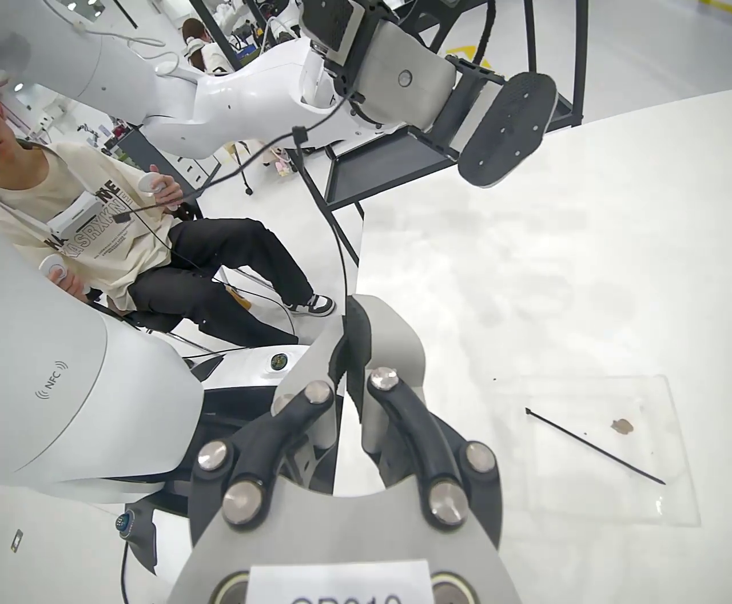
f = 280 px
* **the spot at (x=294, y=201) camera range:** 159.8 cm
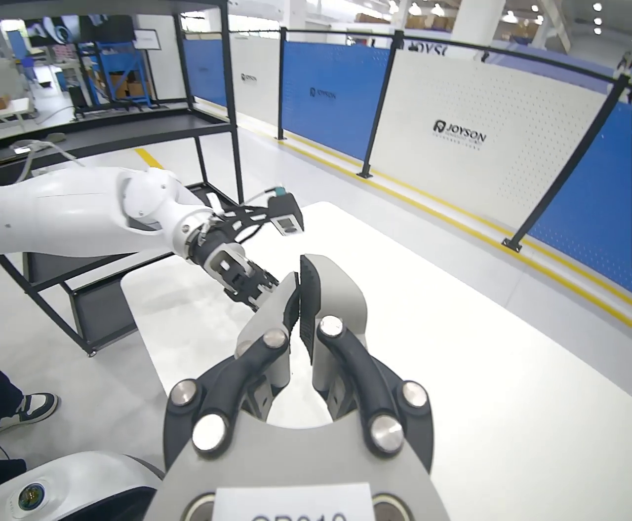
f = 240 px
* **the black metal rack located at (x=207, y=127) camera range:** 71.1 cm
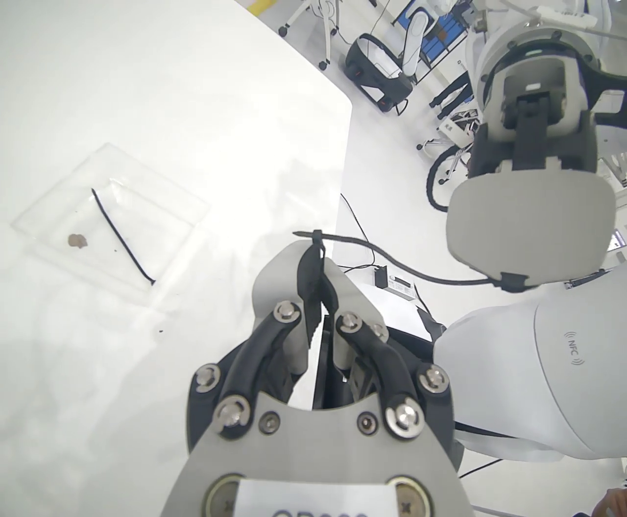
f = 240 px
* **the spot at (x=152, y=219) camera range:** 21.4 cm
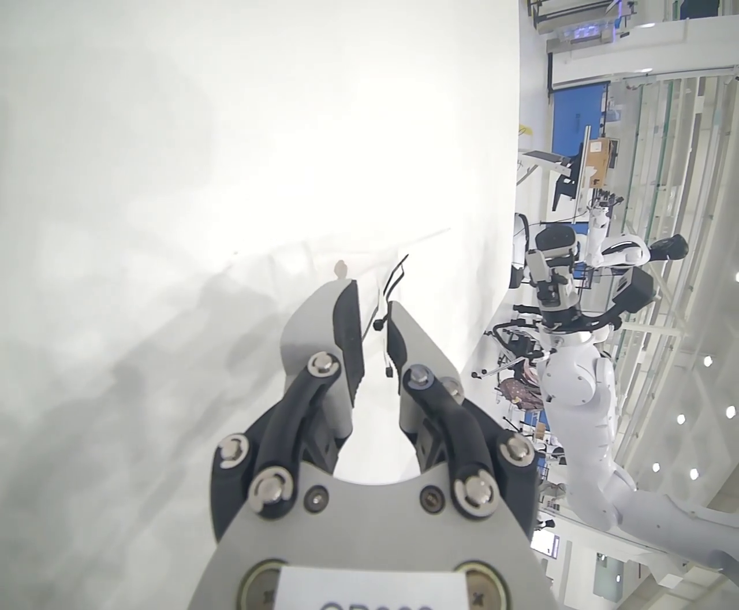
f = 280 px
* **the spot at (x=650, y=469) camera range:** 448.8 cm
